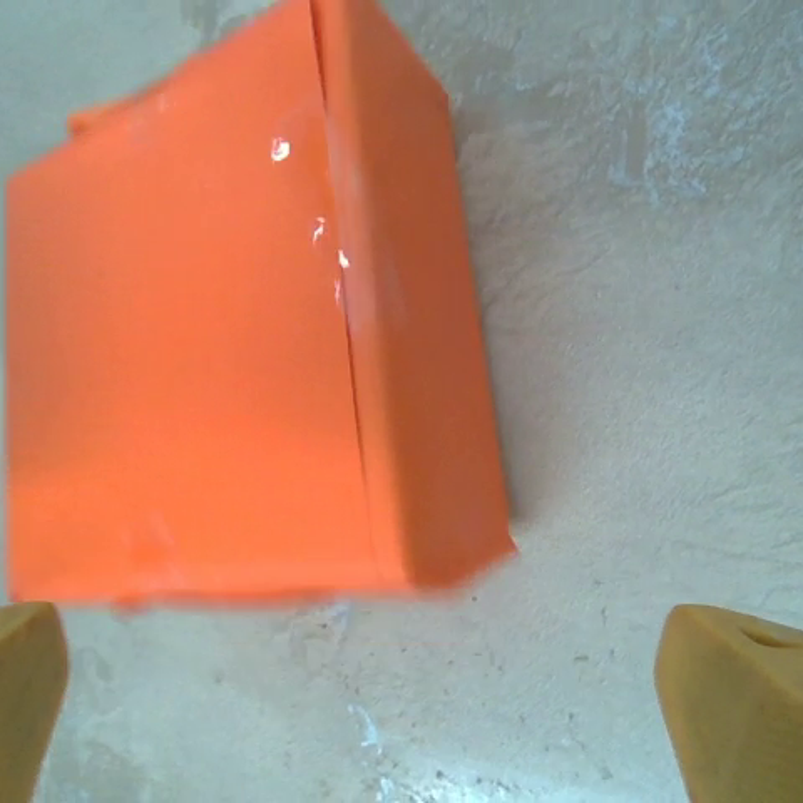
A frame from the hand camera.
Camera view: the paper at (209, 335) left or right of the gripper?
left
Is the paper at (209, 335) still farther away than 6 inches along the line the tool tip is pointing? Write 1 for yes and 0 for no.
0
